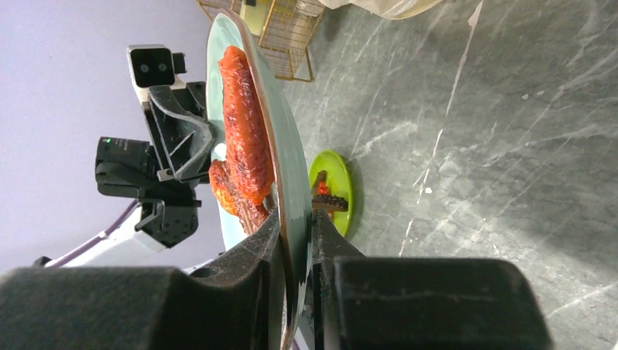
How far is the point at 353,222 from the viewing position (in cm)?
44.9

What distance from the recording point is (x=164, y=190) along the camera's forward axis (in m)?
0.401

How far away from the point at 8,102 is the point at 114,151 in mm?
426

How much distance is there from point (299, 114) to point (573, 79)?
0.489 m

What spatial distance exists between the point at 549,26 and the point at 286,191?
0.233 m

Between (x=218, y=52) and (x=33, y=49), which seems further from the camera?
(x=33, y=49)

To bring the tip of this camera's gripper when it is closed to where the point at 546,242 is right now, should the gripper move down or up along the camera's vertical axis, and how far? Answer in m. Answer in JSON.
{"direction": "down", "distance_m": 0.030}

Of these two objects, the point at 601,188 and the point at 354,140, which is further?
the point at 354,140

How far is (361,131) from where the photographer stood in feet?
1.433

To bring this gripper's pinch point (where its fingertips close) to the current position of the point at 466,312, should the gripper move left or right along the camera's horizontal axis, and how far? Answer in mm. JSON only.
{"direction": "right", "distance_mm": 21}

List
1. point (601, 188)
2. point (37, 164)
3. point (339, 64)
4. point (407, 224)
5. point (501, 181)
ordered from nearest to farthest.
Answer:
point (601, 188), point (501, 181), point (407, 224), point (339, 64), point (37, 164)

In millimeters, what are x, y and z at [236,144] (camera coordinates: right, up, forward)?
(-38, 14, 153)

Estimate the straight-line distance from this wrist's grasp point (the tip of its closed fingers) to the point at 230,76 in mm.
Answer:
73

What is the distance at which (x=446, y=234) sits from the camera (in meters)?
0.299

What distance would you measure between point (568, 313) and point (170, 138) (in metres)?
0.353

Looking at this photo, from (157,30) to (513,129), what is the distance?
661 mm

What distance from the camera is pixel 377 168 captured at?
0.401 meters

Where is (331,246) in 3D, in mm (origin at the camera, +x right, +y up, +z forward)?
(5, -22, 93)

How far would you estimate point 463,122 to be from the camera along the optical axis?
0.284m

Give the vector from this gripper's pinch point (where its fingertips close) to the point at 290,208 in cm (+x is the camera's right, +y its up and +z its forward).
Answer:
(-0.3, 0.6, -3.4)

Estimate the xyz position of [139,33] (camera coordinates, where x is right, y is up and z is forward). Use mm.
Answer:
(-348, 277, 622)

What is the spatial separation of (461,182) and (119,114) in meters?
0.675

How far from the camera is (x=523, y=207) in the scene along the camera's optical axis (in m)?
0.235

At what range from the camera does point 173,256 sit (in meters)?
0.830

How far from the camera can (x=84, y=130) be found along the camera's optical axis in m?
0.648

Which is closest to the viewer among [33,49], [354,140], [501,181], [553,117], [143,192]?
[553,117]
